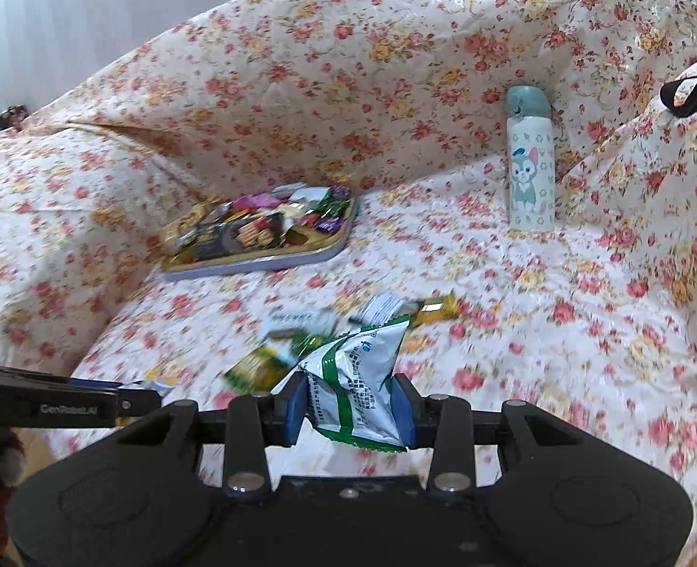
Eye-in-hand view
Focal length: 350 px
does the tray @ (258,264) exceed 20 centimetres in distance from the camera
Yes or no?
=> Yes
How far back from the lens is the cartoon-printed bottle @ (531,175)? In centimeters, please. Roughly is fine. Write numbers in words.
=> Thirty-nine centimetres
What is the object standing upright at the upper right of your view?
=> It is a white bottle with a blue-green lid and a cartoon character printed on it.
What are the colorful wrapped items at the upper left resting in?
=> A shallow tray
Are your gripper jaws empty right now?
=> No, they are holding a green-and-white packet.
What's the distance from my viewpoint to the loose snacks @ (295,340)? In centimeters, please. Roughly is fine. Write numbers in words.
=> Thirty-three centimetres
